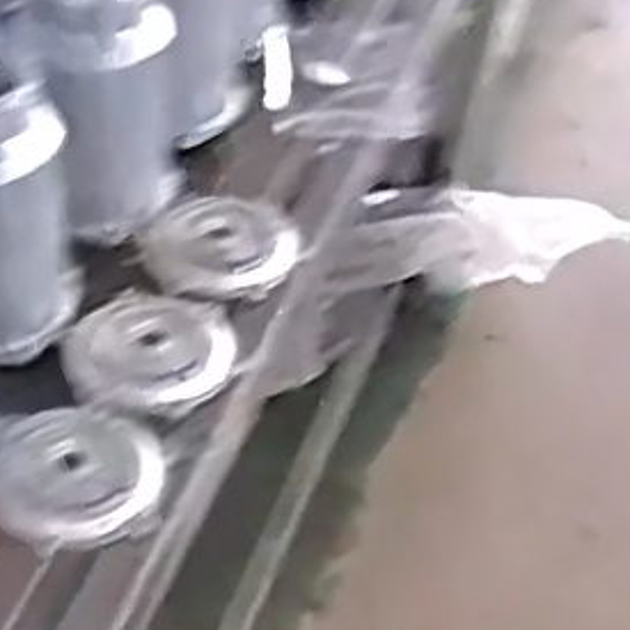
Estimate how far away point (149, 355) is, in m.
0.95
